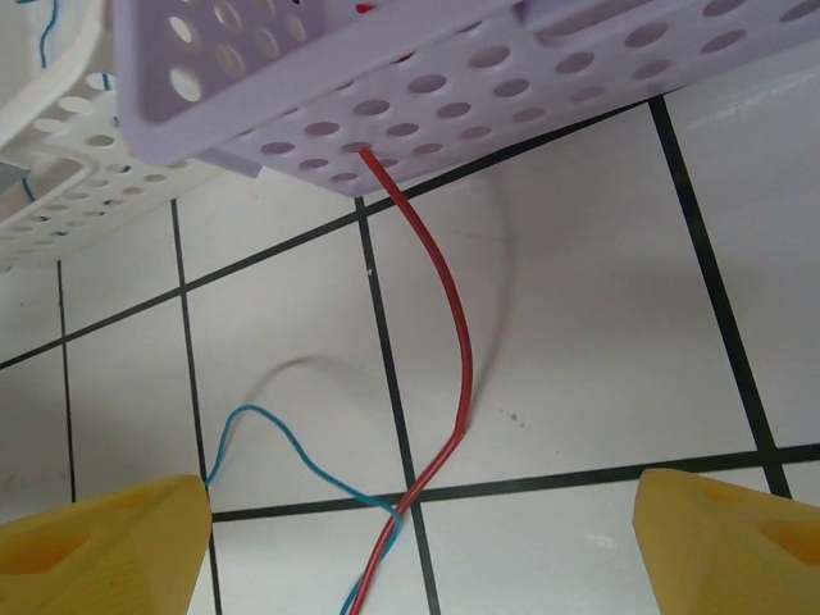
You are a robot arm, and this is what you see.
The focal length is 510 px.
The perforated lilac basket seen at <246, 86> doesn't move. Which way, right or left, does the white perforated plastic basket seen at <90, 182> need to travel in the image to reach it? Right.
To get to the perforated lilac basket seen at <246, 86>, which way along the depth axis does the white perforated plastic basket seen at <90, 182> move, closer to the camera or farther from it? Closer.
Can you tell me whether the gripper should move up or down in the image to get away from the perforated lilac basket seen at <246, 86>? Down.
